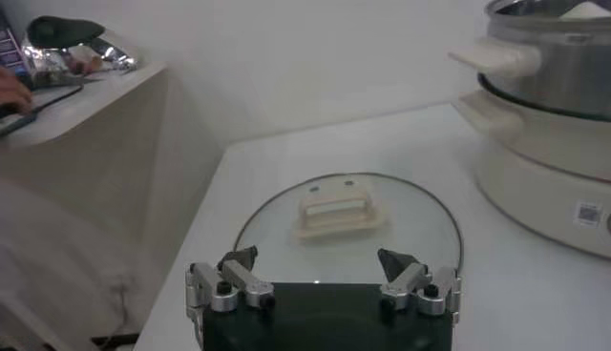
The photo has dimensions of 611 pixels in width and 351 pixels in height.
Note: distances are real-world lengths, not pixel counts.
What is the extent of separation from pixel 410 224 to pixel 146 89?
590 mm

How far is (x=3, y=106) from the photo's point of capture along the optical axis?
389mm

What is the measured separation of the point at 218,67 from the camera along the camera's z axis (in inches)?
24.91

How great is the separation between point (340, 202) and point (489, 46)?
216 millimetres

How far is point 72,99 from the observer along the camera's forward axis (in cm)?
43.3

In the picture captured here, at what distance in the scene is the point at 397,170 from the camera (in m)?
0.500

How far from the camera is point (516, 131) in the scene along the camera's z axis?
30.4 cm

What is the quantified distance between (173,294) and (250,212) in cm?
15.7

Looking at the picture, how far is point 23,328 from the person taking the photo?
1.067 metres

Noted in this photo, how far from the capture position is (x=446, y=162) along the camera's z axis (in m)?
0.487

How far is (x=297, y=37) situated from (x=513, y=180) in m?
0.448

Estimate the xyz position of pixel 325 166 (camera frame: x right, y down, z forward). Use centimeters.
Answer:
(3.2, -1.8, 55.2)

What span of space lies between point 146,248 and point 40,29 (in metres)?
0.598

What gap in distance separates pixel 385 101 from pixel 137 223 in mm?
719

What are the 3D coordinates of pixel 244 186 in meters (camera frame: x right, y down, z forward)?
(-0.109, 0.017, 0.551)

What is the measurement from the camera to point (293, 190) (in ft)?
1.646

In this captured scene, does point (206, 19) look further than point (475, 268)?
Yes

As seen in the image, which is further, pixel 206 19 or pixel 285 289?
pixel 206 19

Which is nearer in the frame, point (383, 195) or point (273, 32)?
point (383, 195)

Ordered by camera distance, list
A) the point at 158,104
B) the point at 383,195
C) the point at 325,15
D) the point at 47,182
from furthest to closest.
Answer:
the point at 47,182 > the point at 158,104 > the point at 325,15 > the point at 383,195

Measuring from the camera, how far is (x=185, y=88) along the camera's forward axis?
2.155 ft

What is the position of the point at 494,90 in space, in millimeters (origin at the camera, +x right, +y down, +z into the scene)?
(195, -91, 325)

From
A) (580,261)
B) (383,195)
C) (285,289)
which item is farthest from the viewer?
(383,195)
